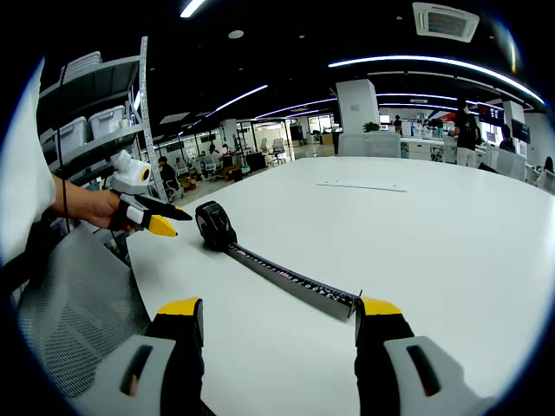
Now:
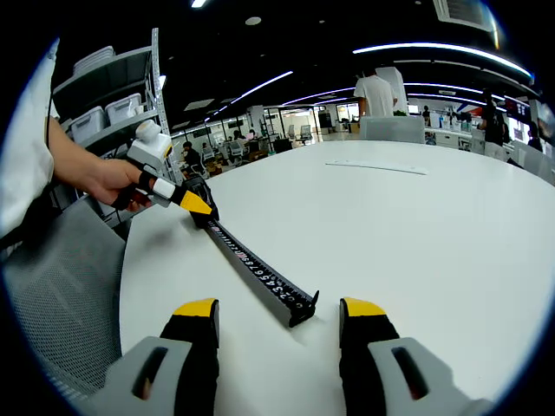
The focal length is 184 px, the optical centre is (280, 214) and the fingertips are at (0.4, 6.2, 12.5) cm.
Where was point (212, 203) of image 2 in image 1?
[229, 228]
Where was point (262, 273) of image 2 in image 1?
[303, 284]
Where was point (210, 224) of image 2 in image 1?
[231, 247]
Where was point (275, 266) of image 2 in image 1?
[312, 277]
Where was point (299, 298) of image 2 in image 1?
[347, 299]
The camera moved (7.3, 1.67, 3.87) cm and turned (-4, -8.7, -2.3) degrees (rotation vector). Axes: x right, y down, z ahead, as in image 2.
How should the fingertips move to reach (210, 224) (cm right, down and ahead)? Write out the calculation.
Same point in image 1: (231, 247)
Lens distortion: small
Corrected for the turn = (231, 247) rotated by (4, 8.7, 2.3) degrees = (259, 232)
Disparity in x = 259 - 210 = 49 px
Pixels from centre = 259 - 280 = -21 px
Depth = (focal length * move right - pixels from centre * move ahead) / disparity = (184 * 7.3 - (-21) * 3.87) / 49 = (1343.2 - (-81.27)) / 49 = 1424.47 / 49 = 29.1 cm
Right of the camera ≈ -11.7 cm
Down from the camera ≈ 1.6 cm
From the fingertips = (right, down, depth) - fingertips = (-11.7, 1.6, 29.1) - (0.4, 6.2, 12.5) = (-12.1, -4.6, 16.6) cm
Between the fingers? no
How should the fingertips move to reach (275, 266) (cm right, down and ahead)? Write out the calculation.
Same point in image 1: (312, 277)
Lens distortion: small
Corrected for the turn = (312, 277) rotated by (4, 8.7, 2.3) degrees = (338, 267)
Disparity in x = 338 - 275 = 63 px
Pixels from centre = 338 - 280 = 58 px
Depth = (focal length * move right - pixels from centre * move ahead) / disparity = (184 * 7.3 - 58 * 3.87) / 63 = (1343.2 - 224.46) / 63 = 1118.74 / 63 = 17.8 cm
Right of the camera ≈ -0.5 cm
Down from the camera ≈ 5.2 cm
From the fingertips = (right, down, depth) - fingertips = (-0.5, 5.2, 17.8) - (0.4, 6.2, 12.5) = (-0.9, -1.0, 5.3) cm
Between the fingers? no
